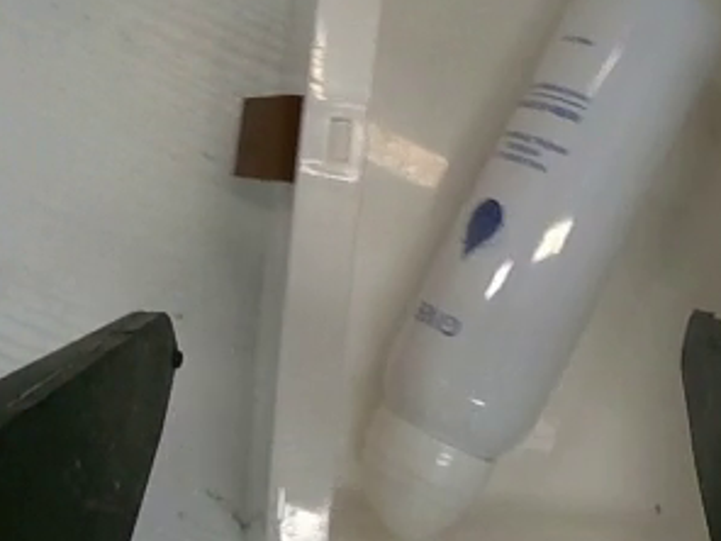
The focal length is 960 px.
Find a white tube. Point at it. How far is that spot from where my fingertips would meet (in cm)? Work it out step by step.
Where the fingertips would meet: pixel (425, 335), depth ≈ 14.9 cm
White tube: pixel (495, 322), depth ≈ 25.0 cm
Ahead = object depth - fingertip depth = 25.0 - 14.9 = 10.1 cm
Right of the fingertips ≈ 1.4 cm
Down from the fingertips ≈ 0.8 cm
Straight-line distance = sqrt(ahead^2 + right^2 + down^2) = sqrt(10.1^2 + 1.4^2 + 0.8^2) = 10.2 cm
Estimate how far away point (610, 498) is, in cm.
30.4
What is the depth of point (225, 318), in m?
0.272
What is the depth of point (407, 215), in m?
0.284
